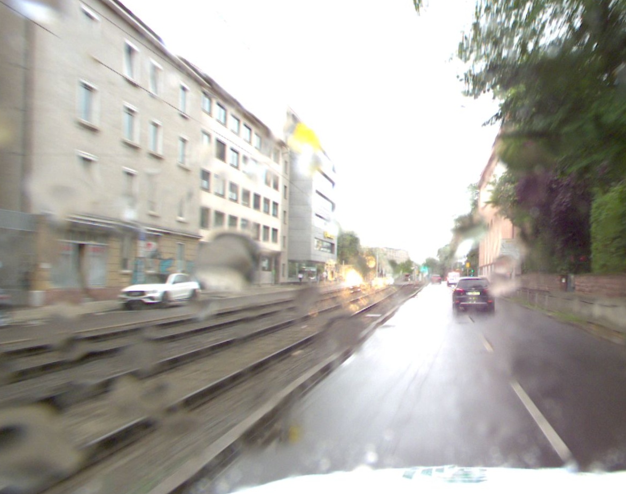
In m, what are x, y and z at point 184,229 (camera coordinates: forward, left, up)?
(36.86, 7.77, 1.00)

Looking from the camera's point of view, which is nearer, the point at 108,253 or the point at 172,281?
the point at 172,281

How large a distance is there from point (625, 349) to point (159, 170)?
29705 millimetres

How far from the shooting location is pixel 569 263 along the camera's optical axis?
25.2m

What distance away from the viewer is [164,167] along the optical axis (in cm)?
3446

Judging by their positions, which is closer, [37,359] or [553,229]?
[37,359]

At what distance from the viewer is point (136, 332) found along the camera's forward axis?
14.0 metres

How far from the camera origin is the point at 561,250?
26064 mm

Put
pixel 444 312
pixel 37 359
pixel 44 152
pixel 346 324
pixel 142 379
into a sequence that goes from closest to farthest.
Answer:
pixel 142 379
pixel 37 359
pixel 346 324
pixel 444 312
pixel 44 152

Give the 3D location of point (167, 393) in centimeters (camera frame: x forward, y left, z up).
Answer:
(723, 177, -187)

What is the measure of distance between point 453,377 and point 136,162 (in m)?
27.5

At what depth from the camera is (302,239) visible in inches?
2604

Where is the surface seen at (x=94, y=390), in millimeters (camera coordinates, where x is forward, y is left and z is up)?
(7230, 2598, -1786)

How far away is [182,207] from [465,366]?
30.9 m

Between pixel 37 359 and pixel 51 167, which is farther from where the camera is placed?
pixel 51 167

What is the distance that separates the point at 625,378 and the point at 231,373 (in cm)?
588

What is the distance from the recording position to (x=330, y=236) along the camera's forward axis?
7569 centimetres

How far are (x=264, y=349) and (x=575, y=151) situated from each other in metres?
9.64

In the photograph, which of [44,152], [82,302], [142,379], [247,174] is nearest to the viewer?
[142,379]

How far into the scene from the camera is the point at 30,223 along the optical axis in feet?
81.8

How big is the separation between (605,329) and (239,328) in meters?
9.49

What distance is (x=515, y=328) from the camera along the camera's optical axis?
525 inches

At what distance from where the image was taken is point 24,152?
82.9 ft
